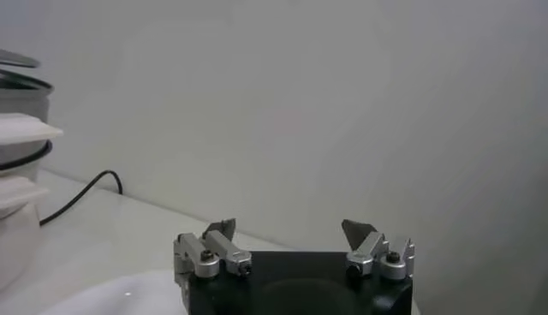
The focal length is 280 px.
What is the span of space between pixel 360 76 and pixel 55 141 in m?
0.658

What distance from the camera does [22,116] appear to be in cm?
25.2

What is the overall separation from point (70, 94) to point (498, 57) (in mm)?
807

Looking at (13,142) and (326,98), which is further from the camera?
(326,98)

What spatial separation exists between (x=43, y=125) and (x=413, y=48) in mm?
508

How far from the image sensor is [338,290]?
0.132 m

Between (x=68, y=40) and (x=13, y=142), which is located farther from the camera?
(x=68, y=40)

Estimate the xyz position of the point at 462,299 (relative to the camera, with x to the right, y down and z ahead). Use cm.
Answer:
(34.5, 26.1, 51.6)

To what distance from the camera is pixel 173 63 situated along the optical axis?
54.1 centimetres

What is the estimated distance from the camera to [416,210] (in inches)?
19.81

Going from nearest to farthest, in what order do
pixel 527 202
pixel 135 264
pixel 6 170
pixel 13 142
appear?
pixel 13 142
pixel 6 170
pixel 135 264
pixel 527 202

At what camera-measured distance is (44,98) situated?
0.291m

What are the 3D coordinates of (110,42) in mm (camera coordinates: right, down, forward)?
(-334, -234, 558)

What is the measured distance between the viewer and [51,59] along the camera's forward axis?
1.929 feet

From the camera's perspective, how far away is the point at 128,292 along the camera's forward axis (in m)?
0.329

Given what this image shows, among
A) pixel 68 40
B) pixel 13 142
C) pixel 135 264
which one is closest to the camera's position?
pixel 13 142

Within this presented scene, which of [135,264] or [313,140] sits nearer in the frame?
[135,264]

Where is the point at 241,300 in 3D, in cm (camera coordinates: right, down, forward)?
(-1.6, 6.2, 12.3)

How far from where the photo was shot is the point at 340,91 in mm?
492

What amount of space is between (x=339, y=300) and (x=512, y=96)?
0.502 meters

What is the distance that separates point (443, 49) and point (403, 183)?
0.232 m

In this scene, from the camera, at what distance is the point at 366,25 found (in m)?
0.467

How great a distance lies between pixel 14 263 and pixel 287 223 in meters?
0.393
